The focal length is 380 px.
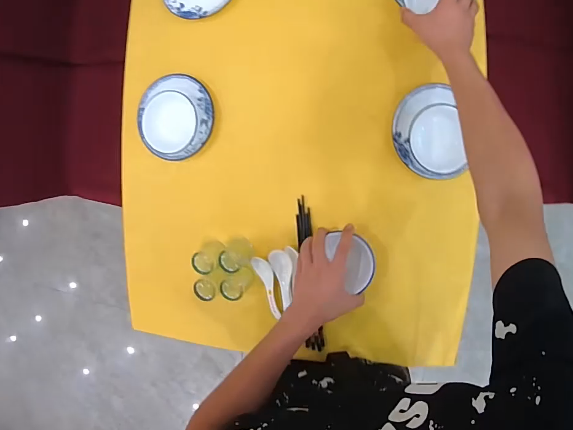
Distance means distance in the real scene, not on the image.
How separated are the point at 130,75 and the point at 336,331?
0.644 metres

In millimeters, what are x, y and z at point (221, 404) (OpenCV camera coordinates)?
(-85, 255, 457)

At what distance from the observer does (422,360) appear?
68.2cm

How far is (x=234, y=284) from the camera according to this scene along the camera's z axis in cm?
65.6

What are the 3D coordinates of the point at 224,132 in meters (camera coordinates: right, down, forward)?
(-0.112, -0.147, 0.668)

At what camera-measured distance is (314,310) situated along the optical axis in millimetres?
550

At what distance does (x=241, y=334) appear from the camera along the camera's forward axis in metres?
0.729

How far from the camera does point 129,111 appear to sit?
69.6cm

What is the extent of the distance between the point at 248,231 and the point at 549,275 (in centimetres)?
51.6

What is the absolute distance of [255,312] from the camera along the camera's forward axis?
71.3cm

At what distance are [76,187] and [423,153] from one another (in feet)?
3.201

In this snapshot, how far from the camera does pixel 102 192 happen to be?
3.411ft

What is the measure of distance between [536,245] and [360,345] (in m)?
0.464

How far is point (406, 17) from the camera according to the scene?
1.669 feet

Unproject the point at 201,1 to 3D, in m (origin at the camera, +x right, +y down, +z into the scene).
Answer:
(-0.163, -0.399, 0.622)

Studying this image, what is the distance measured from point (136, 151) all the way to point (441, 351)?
0.723 meters

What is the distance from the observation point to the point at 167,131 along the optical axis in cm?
63.8

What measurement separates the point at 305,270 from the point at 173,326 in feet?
1.169
